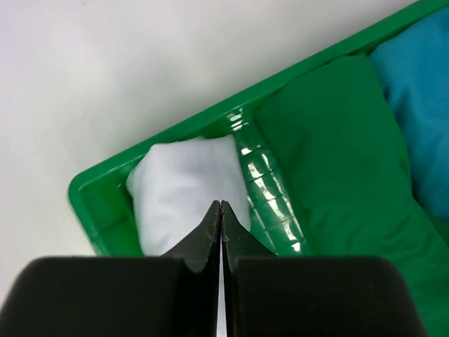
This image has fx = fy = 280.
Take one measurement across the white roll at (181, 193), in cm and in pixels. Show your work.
Actual size ≈ 9.2 cm
Endpoints: (133, 205), (243, 179)
Size in the image = √((243 - 133)² + (205 - 179)²) = 113 px
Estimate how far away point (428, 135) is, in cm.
21.7
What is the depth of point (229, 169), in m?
0.220
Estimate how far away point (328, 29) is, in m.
0.264
